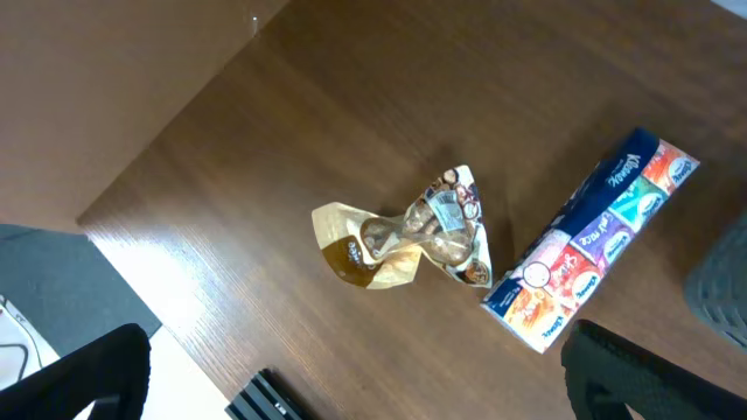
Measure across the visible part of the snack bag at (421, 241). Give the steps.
True span ≈ 18.0 cm
Edges: (332, 267), (482, 224)
Span in pixels = sqrt((482 - 332)^2 + (267 - 224)^2) = 156 px
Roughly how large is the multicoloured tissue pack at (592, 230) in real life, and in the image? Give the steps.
True span ≈ 26.3 cm
Edges: (511, 329), (665, 143)
Span in pixels = sqrt((665 - 511)^2 + (329 - 143)^2) = 241 px
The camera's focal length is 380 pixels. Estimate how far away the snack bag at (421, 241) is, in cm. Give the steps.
Distance from the camera = focal length * true span / span in pixels = 380 * 18.0 / 156 = 43.8 cm
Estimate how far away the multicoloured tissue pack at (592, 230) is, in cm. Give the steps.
Distance from the camera = focal length * true span / span in pixels = 380 * 26.3 / 241 = 41.5 cm
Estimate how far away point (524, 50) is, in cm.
52.1
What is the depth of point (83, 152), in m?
0.49
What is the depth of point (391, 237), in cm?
44.9
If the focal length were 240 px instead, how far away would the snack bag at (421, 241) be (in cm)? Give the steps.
Distance from the camera = focal length * true span / span in pixels = 240 * 18.0 / 156 = 27.7 cm
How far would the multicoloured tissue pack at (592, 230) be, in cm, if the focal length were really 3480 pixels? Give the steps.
Distance from the camera = focal length * true span / span in pixels = 3480 * 26.3 / 241 = 379.8 cm
